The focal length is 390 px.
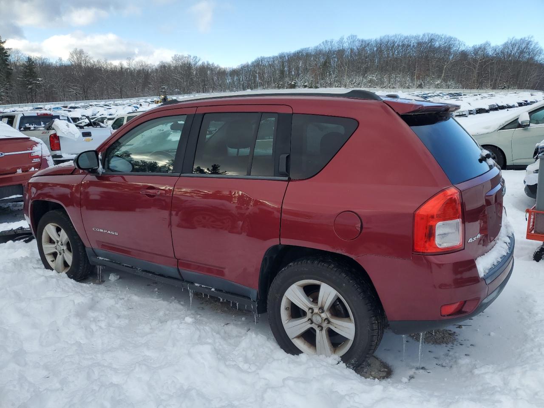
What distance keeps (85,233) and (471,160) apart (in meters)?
3.53

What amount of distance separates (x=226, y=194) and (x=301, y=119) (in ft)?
2.51

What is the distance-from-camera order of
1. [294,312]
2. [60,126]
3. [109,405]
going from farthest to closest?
[60,126]
[294,312]
[109,405]

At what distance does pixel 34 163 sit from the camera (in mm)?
7078

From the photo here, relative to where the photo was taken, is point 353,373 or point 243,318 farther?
point 243,318

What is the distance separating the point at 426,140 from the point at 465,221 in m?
0.55

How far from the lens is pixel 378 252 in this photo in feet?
7.66

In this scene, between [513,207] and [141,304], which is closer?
[141,304]

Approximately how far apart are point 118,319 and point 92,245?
0.94 metres

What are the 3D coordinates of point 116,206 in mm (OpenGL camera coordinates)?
(-1410, -21, -3570)

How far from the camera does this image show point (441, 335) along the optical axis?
316 cm

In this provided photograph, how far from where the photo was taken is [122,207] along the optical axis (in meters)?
3.53

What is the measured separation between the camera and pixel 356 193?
240 cm

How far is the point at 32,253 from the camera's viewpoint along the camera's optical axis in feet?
16.0

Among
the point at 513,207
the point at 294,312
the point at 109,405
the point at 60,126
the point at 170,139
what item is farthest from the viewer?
the point at 60,126

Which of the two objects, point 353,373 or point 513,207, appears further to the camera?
point 513,207

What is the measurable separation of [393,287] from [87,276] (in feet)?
11.2

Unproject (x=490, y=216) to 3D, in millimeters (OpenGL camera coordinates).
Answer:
(1429, -79, -2570)

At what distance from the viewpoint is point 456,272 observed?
2.25 meters

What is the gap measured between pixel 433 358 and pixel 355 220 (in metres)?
1.35

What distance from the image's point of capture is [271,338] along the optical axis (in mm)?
3143

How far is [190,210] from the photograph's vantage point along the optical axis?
10.1 ft

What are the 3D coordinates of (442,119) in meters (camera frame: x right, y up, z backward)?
(1.21, 0.60, -2.80)
